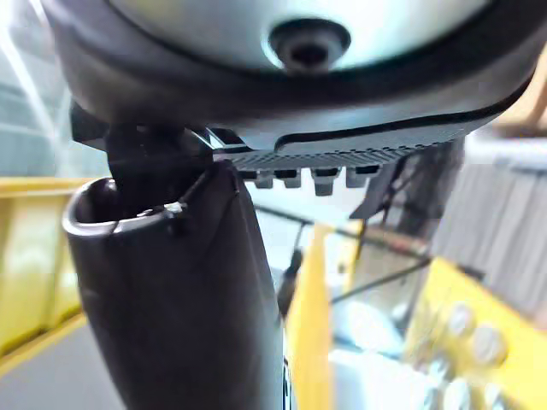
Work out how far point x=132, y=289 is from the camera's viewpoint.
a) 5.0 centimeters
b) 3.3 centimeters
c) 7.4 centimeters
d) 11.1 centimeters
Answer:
a
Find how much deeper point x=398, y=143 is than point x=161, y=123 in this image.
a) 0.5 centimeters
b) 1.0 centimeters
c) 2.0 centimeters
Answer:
c
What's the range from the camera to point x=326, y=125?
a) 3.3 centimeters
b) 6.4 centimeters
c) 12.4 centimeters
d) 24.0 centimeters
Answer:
b
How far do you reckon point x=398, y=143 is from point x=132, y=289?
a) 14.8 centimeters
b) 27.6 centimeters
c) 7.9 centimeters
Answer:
c
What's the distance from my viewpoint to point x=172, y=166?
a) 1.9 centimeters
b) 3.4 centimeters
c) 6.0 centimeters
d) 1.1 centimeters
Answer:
c
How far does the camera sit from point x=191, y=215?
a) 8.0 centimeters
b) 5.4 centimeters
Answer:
b
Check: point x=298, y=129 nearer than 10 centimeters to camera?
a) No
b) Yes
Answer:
b
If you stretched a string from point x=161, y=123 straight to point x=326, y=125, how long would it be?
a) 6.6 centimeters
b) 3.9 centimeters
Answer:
b
